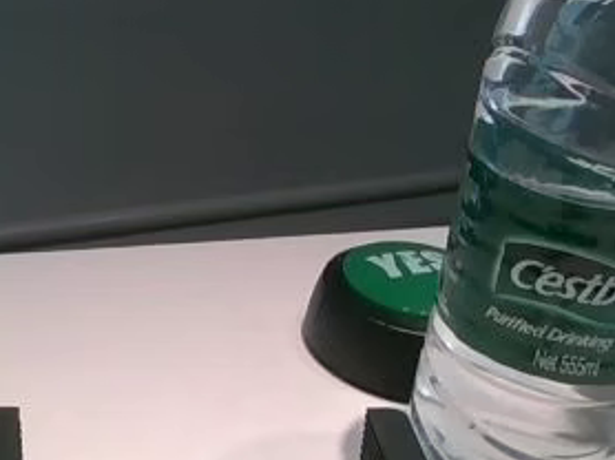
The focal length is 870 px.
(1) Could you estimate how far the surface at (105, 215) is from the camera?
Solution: 0.786 meters
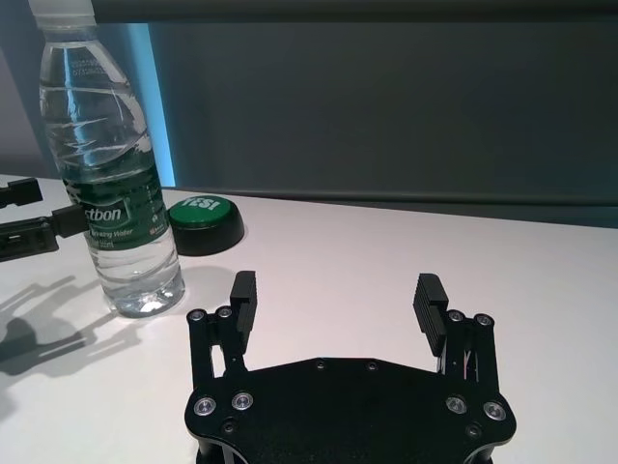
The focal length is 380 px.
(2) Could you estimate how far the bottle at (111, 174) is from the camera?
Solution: 0.253 meters
